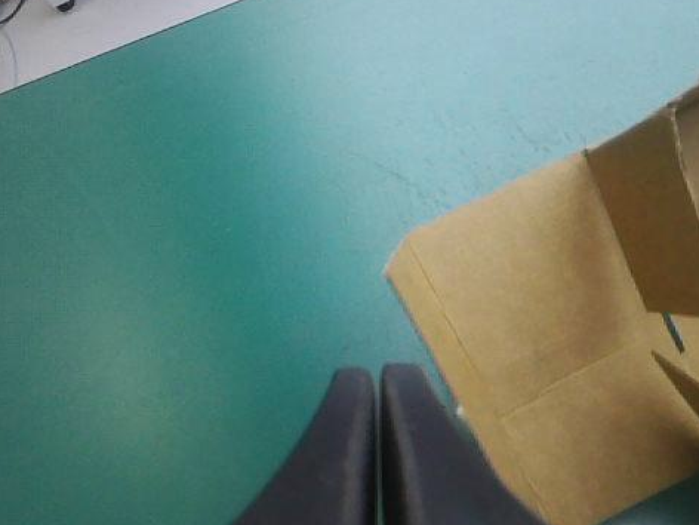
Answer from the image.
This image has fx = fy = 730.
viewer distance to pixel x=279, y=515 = 7.7 cm
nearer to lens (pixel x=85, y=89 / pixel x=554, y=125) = pixel x=554, y=125
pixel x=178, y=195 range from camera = 59.0 cm
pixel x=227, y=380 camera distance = 51.0 cm
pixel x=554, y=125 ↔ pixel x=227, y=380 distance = 30.5 cm
